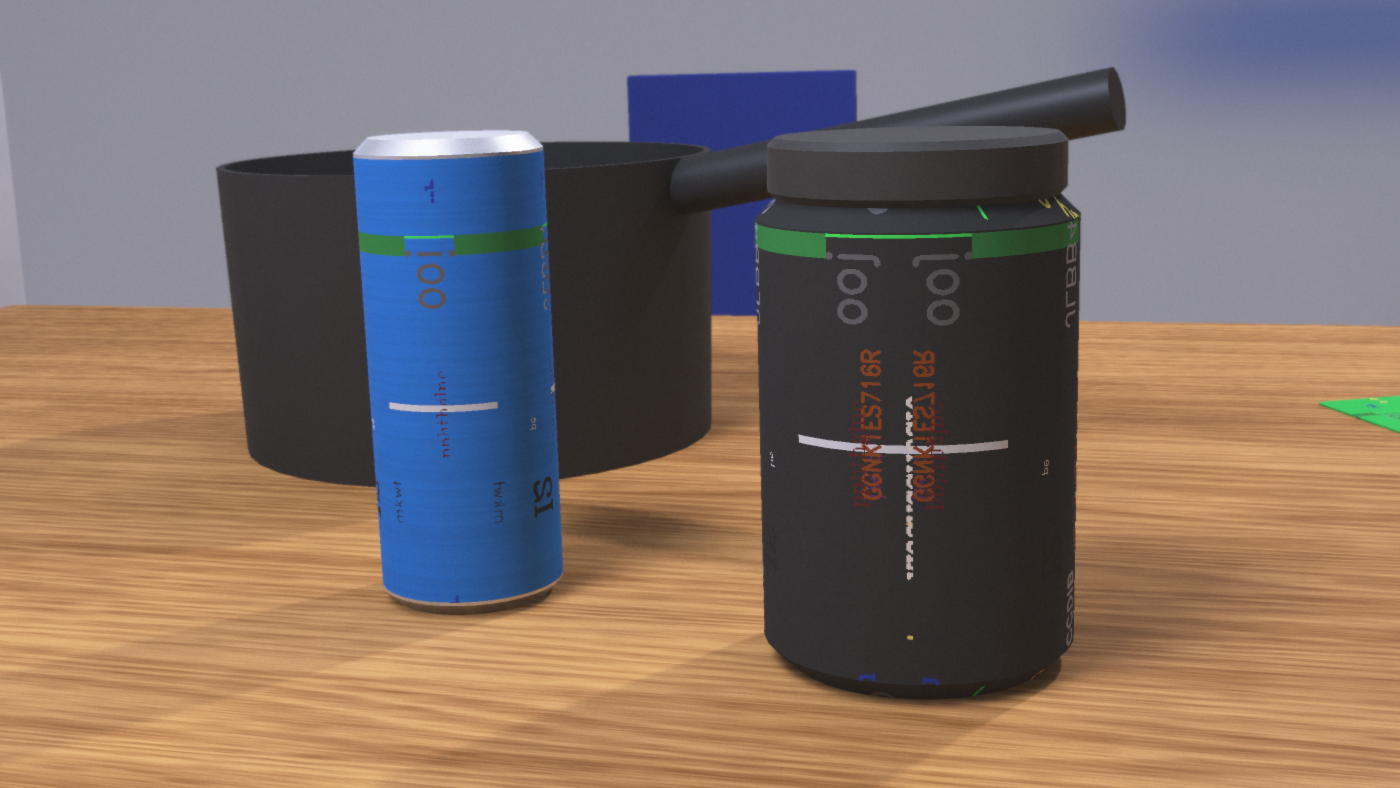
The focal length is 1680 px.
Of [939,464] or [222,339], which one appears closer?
[939,464]

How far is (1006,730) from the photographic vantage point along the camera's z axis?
15.26 inches

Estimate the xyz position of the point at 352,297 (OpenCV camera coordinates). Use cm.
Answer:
(-12.6, -3.5, 60.8)

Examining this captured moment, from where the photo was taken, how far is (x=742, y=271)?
3710 mm

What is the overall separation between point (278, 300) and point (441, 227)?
0.641ft

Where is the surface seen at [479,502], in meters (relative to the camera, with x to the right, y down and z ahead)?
(-0.061, 0.030, 0.469)

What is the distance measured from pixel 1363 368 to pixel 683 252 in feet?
1.139

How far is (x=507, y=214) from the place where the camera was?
45.9 cm

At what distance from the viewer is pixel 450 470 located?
46.6 cm

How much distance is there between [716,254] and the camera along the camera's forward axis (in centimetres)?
371.8

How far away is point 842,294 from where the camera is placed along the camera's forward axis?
15.25 inches

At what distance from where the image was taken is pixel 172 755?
38.8cm

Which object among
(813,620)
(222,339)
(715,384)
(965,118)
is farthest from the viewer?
(222,339)

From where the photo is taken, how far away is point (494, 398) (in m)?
0.465

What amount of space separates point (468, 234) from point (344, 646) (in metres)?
0.117

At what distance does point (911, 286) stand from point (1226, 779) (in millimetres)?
127

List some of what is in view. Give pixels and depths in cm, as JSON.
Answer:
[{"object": "can", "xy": [460, 367], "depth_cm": 46.0}]

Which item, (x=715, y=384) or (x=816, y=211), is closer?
(x=816, y=211)
